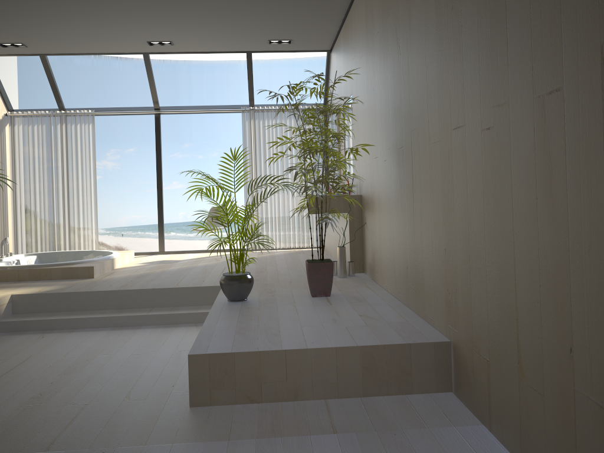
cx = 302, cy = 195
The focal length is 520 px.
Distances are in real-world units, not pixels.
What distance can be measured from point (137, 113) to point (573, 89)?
6.75 m

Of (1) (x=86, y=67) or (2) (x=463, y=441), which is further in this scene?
(1) (x=86, y=67)

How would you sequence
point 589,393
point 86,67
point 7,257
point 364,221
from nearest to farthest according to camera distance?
point 589,393, point 364,221, point 7,257, point 86,67

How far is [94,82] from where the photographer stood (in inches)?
656

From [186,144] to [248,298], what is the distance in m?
14.3

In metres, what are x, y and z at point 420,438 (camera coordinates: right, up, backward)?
(0.50, -1.03, -2.21)

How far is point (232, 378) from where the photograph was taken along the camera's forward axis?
263 cm

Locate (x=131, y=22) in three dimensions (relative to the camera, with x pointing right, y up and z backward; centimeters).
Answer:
(-187, 190, -574)

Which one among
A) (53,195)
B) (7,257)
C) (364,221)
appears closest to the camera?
(364,221)

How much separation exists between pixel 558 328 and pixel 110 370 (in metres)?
2.62

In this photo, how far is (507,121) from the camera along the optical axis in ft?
6.60

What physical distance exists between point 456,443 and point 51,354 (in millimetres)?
2787

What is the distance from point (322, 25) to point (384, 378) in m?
4.47

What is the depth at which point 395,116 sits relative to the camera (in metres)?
3.73

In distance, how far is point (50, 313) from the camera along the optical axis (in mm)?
4541

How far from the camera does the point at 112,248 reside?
55.3ft

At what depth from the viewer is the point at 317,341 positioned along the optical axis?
9.14ft

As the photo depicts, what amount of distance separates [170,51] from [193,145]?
1098 cm

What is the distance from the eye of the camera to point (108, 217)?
16.8 meters

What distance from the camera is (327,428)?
233 centimetres

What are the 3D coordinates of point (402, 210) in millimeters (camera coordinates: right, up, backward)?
(697, -109, -3618)

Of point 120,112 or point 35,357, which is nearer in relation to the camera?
point 35,357

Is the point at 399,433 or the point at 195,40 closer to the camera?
the point at 399,433
